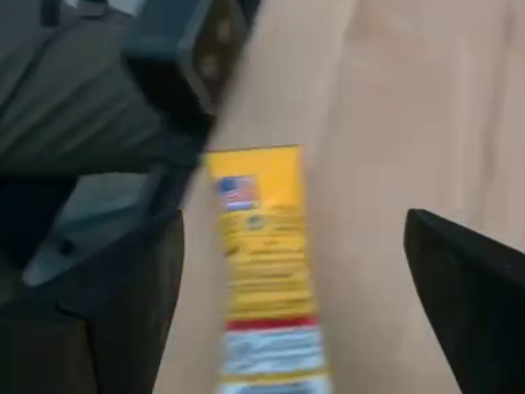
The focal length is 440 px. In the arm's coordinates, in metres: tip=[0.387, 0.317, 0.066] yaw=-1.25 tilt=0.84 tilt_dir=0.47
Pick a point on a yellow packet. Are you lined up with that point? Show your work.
Yellow packet: pixel (274, 352)
Going straight down, the gripper lands at: (305, 267)
Offset right in the image ≈ -0.011 m
Offset up in the image ≈ -0.027 m
Image right, in the arm's axes = (cos(yaw), sin(yaw)) = (cos(-1.25), sin(-1.25)) = (0.315, -0.949)
Image up, in the arm's axes = (-sin(yaw), cos(yaw)) = (0.949, 0.315)
Move = offset right × image right + offset up × image up = -0.011 × (0.315, -0.949) + (-0.027) × (0.949, 0.315) = (-0.029, 0.002) m
Goal = tip + move = (0.387, 0.317) + (-0.029, 0.002) = (0.358, 0.319) m
Length of the move = √((-0.029)² + 0.002²) = 0.029 m
Lined up (within 0.02 m)? 0.029 ≥ 0.02, so no
